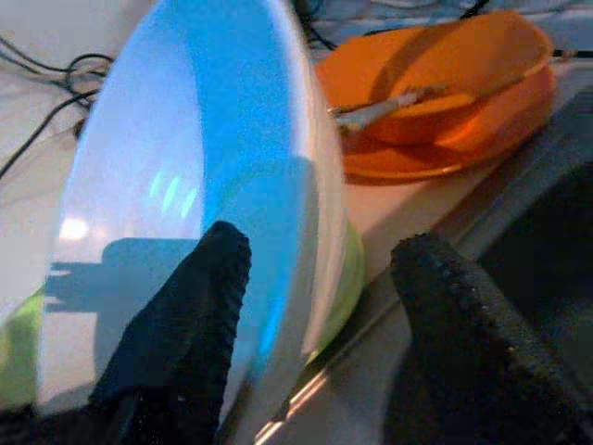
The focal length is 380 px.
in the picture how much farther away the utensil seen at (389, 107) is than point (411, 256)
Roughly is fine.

147 mm.

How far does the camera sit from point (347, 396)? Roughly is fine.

175 mm.

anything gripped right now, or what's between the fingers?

No clear grip; white dish's rim between fingers

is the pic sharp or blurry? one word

Blurry

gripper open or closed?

Open

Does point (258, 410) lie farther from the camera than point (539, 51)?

No

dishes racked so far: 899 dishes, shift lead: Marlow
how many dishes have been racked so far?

899 dishes have been racked so far.

